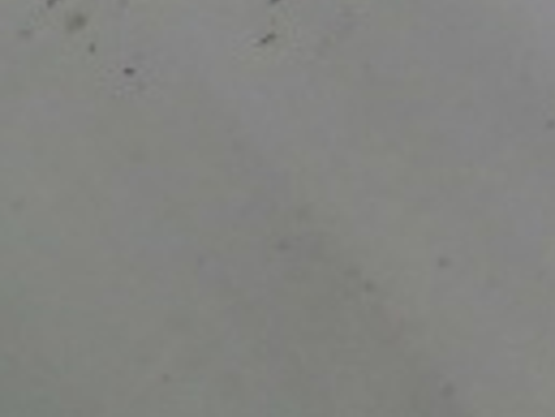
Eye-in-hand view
Q: camera to pixel (303, 165) distance pls
A: 0.251 meters.
Q: the depth at the smudged table at (230, 221)?
A: 0.248 meters.
Q: How far is it from the smudged table at (230, 221) over to pixel (294, 380)?
A: 0.045 meters.
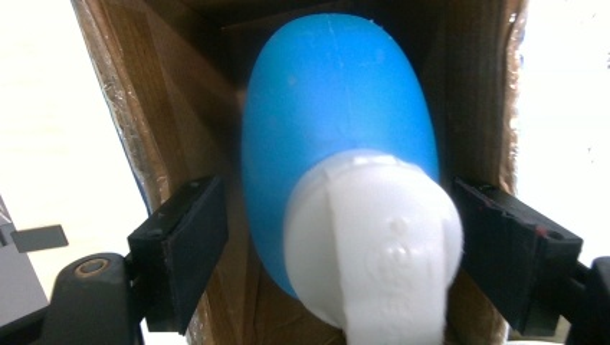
Q: camera to the blue bottle at (338, 135) distance pls
A: 0.068 meters.
Q: the depth at pixel (65, 174)?
A: 0.263 meters.
Q: How far is it from pixel (263, 22) over to the blue bottle at (338, 135)?
A: 0.185 meters.
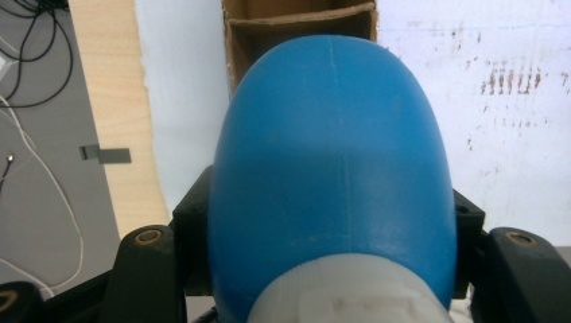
Q: camera to pixel (104, 53) distance pls
A: 0.369 meters.
Q: the depth at the blue bottle at (330, 167)?
A: 0.065 meters.
Q: How far is it from the blue bottle at (330, 167) over to pixel (500, 218)?
A: 0.471 meters.
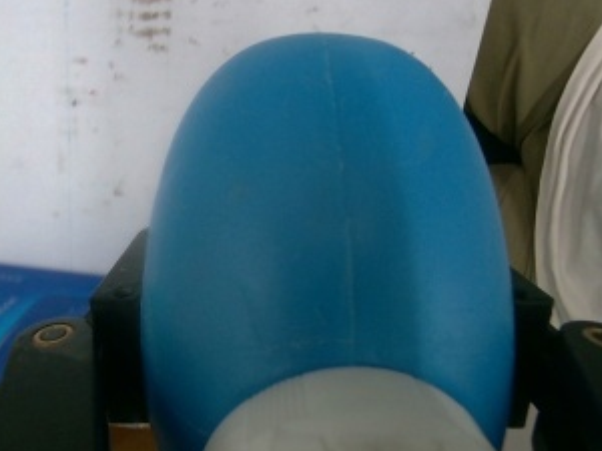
Q: camera to the bottle at (328, 253) distance pls
A: 0.066 meters.
Q: the depth at pixel (508, 351)?
A: 0.076 meters.
Q: How far is it from pixel (462, 295) over to the bottle at (328, 253)?
A: 0.022 meters.
